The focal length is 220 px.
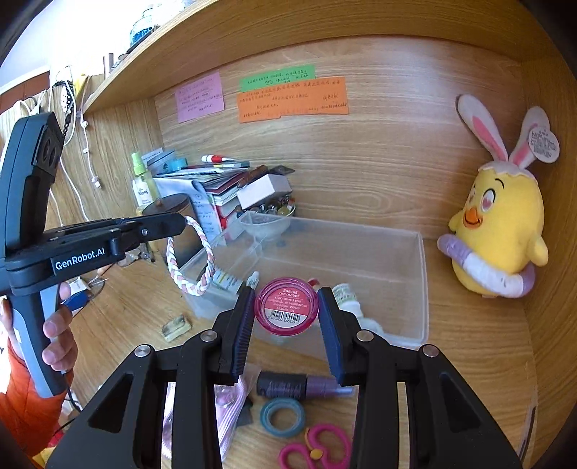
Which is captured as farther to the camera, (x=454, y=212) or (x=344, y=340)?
(x=454, y=212)

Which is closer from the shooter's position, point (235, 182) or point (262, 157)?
point (235, 182)

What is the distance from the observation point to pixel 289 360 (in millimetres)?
212

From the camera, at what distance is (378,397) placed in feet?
0.15

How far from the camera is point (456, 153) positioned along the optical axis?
0.25 metres

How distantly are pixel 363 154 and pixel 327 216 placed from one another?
5.39 inches

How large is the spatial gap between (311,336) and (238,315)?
0.397 ft

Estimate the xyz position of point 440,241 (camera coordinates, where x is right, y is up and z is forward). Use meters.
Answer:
(0.217, -0.003, 0.255)

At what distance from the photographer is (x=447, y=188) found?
0.29 metres

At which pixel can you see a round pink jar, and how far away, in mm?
(287, 307), 118 mm

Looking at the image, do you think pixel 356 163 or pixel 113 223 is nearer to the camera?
pixel 113 223

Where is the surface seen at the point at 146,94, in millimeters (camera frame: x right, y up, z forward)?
(-327, 346, 371)

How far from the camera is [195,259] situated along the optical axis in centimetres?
25.7

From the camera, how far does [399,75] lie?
232 millimetres

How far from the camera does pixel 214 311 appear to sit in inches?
9.68

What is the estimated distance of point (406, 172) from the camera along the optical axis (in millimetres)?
314

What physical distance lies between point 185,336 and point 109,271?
0.32 metres

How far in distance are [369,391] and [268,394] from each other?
153mm

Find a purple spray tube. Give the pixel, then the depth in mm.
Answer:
[303, 386], 164 mm
